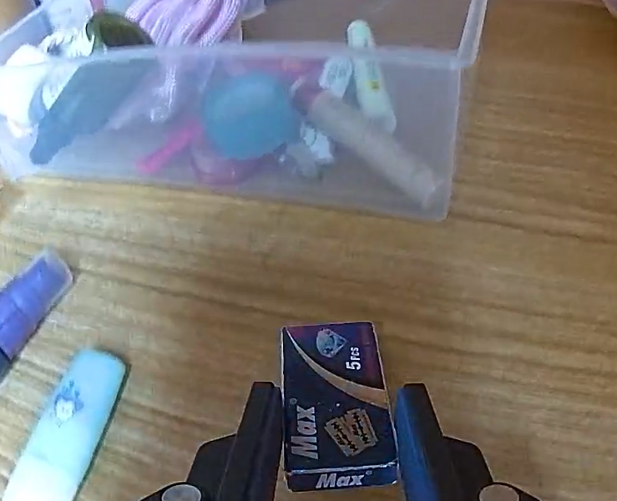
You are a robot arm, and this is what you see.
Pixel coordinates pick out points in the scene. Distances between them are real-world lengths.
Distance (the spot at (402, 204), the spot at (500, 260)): 4.3 centimetres
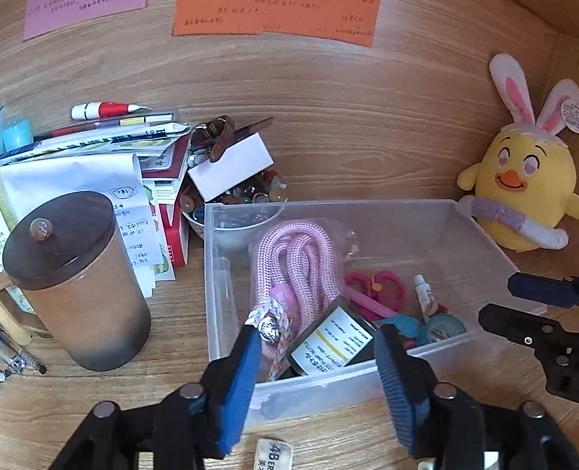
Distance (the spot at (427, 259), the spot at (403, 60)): 23.9 centimetres
